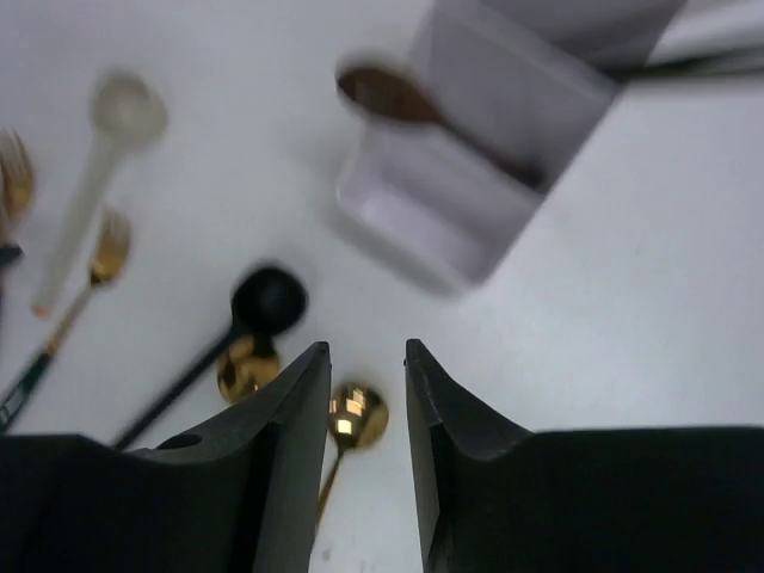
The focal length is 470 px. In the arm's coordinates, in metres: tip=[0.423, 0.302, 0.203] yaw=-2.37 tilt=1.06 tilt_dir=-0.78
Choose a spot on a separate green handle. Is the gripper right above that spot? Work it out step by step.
Separate green handle: at (17, 396)
Going straight down, the gripper lands at: (388, 366)
Error right in the image ≈ -0.257 m
Error up in the image ≈ -0.018 m
Image right, in the arm's axes = (cos(yaw), sin(yaw)) = (cos(-2.37), sin(-2.37)) = (-0.717, -0.697)
Image up, in the arm's axes = (-sin(yaw), cos(yaw)) = (0.697, -0.717)
Move = error right · image right + error up · image up = -0.257 · (-0.717, -0.697) + (-0.018) · (0.697, -0.717) = (0.172, 0.192) m
New position = tip + move = (0.423, 0.302) + (0.172, 0.192) = (0.595, 0.494) m
Distance to move = √(0.172² + 0.192²) = 0.258 m
Lined up (within 0.02 m)? 0.258 ≥ 0.02, so no
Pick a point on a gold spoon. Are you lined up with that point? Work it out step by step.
Gold spoon: at (359, 414)
Going straight down, the gripper lands at: (388, 366)
Error right in the image ≈ -0.019 m
Error up in the image ≈ -0.031 m
Image right, in the arm's axes = (cos(yaw), sin(yaw)) = (cos(-2.37), sin(-2.37)) = (-0.717, -0.697)
Image up, in the arm's axes = (-sin(yaw), cos(yaw)) = (0.697, -0.717)
Move = error right · image right + error up · image up = -0.019 · (-0.717, -0.697) + (-0.031) · (0.697, -0.717) = (-0.008, 0.035) m
New position = tip + move = (0.423, 0.302) + (-0.008, 0.035) = (0.415, 0.337) m
Distance to move = √((-0.008)² + 0.035²) = 0.036 m
Lined up (within 0.02 m)? 0.036 ≥ 0.02, so no
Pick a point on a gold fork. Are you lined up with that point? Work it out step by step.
Gold fork: at (108, 263)
Going straight down, the gripper lands at: (388, 366)
Error right in the image ≈ -0.196 m
Error up in the image ≈ 0.074 m
Image right, in the arm's axes = (cos(yaw), sin(yaw)) = (cos(-2.37), sin(-2.37)) = (-0.717, -0.697)
Image up, in the arm's axes = (-sin(yaw), cos(yaw)) = (0.697, -0.717)
Move = error right · image right + error up · image up = -0.196 · (-0.717, -0.697) + 0.074 · (0.697, -0.717) = (0.192, 0.084) m
New position = tip + move = (0.423, 0.302) + (0.192, 0.084) = (0.615, 0.386) m
Distance to move = √(0.192² + 0.084²) = 0.210 m
Lined up (within 0.02 m)? 0.210 ≥ 0.02, so no
